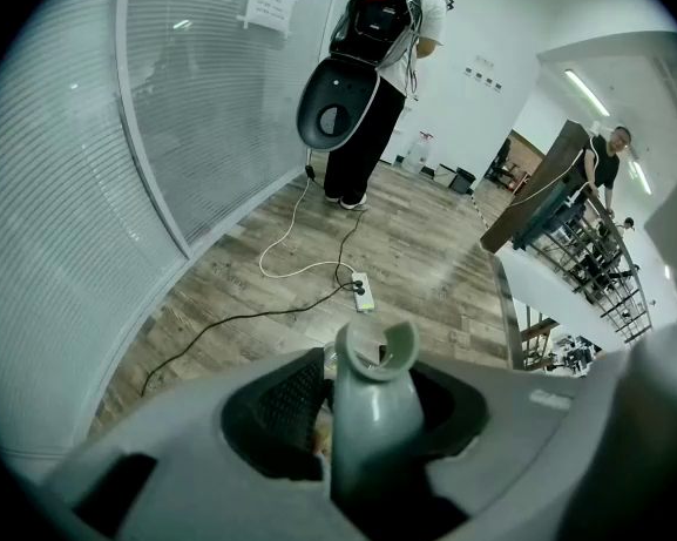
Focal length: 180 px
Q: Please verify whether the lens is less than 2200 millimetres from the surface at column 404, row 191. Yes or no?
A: yes
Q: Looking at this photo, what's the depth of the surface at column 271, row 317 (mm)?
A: Roughly 776 millimetres from the viewpoint.
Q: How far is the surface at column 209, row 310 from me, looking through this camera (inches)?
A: Somewhere near 28.9 inches.
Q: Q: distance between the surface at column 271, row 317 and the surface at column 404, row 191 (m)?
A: 1.750 metres
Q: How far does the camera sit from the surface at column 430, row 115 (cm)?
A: Depth: 163.4 centimetres.
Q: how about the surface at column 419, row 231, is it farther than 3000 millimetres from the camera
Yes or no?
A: no
